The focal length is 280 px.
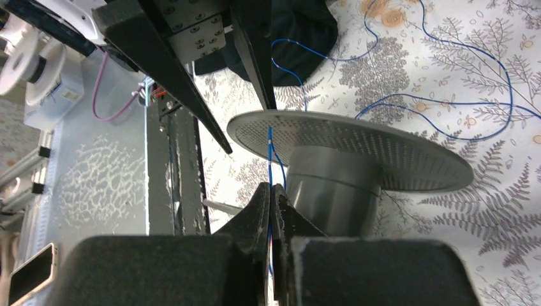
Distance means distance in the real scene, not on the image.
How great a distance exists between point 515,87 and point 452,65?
0.07 meters

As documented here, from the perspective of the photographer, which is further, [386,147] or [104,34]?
[386,147]

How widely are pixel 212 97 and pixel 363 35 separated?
0.886 ft

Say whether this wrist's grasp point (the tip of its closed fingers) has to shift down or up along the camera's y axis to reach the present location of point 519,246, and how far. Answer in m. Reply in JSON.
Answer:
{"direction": "down", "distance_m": 0.062}

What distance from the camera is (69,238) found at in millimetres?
577

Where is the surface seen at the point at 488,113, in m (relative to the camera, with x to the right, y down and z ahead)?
(0.226, -0.045, 0.286)

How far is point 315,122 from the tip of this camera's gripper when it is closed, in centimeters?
4.8

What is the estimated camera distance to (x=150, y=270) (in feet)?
0.10

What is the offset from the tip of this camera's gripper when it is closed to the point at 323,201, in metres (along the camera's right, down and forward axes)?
(0.036, 0.013, 0.044)

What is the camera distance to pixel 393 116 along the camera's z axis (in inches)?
13.10

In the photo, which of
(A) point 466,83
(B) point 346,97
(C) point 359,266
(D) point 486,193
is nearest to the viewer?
(C) point 359,266

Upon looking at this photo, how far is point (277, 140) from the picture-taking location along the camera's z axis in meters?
0.22

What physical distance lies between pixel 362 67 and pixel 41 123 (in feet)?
2.85

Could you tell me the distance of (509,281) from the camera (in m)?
0.24

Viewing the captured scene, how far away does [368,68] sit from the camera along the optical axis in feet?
1.21

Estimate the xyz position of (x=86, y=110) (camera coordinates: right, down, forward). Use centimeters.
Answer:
(-49.2, -12.0, 72.1)

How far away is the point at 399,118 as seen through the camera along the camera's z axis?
32.9 cm

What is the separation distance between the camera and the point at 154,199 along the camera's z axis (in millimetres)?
485

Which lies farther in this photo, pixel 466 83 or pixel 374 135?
pixel 466 83

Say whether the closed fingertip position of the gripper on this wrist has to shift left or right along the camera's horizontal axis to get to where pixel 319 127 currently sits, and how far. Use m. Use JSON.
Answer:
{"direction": "right", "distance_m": 0.029}

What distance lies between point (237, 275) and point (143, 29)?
0.13 m

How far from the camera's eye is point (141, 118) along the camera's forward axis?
1.913 feet

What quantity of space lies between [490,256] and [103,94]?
81.7 centimetres

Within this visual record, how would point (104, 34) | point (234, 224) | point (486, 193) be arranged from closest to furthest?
point (234, 224), point (104, 34), point (486, 193)

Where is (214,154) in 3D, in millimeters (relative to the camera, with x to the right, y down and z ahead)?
(-96, -3, 455)

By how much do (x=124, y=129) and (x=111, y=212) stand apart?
0.601ft
